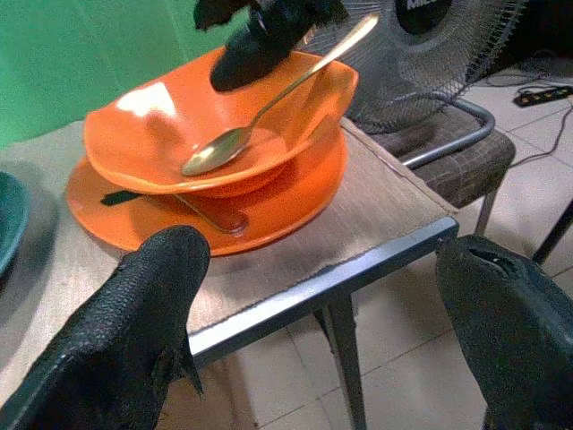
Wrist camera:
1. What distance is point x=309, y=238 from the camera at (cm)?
about 22.9cm
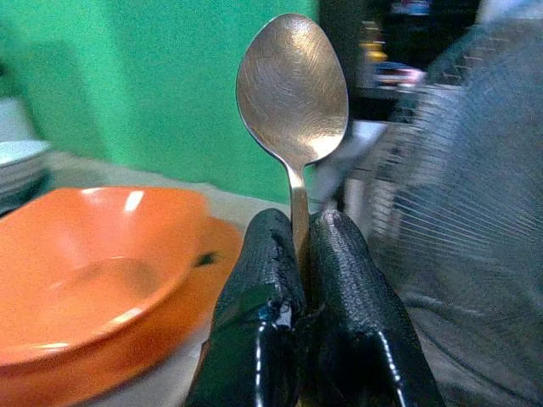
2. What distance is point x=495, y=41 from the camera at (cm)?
about 28.9cm
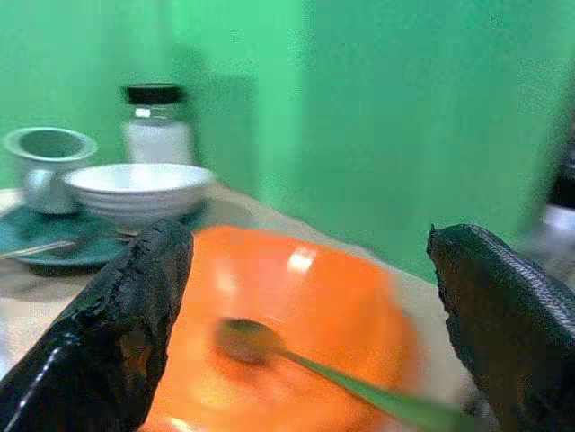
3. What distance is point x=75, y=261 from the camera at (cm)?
about 32.8cm
